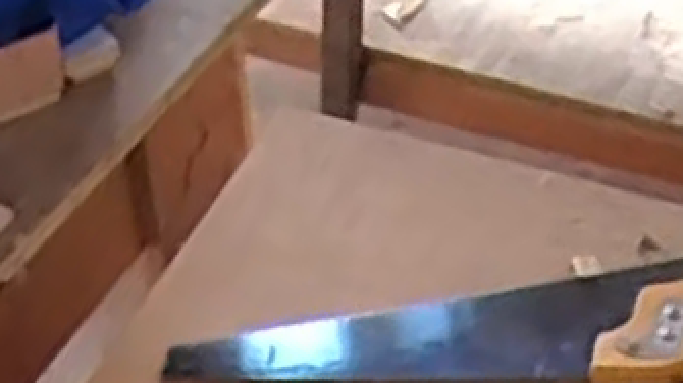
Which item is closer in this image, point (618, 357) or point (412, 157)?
point (618, 357)

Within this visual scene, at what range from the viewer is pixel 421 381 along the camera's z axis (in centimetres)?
84.1

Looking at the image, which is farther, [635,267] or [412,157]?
[412,157]

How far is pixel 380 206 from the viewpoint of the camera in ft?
3.136

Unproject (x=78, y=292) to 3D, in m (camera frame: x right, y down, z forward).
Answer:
(-0.211, 0.081, 1.110)

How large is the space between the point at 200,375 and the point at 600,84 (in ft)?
4.869

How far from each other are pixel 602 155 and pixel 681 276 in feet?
3.236

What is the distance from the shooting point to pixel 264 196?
943mm

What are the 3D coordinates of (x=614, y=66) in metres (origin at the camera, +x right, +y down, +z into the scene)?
(0.446, -0.205, 2.197)

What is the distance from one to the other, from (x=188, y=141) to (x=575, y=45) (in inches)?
49.01

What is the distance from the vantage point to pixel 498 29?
2.273 meters

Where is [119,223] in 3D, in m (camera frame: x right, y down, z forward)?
(-0.184, 0.026, 1.146)

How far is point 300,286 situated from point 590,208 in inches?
8.44

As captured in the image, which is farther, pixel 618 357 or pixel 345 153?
pixel 345 153

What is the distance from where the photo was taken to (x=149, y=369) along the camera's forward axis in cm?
85.9

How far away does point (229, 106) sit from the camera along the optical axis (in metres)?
1.271

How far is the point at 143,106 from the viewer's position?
103.1cm

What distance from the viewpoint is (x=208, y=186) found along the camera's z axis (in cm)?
127.9

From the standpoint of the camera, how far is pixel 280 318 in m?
0.888

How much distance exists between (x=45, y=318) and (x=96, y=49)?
0.702 feet

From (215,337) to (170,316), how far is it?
0.104ft
